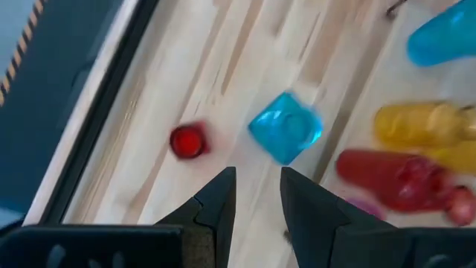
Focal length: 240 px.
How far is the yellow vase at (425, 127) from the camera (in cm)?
27.8
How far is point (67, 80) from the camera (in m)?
1.099
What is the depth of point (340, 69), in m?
0.387
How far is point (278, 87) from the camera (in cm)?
37.4
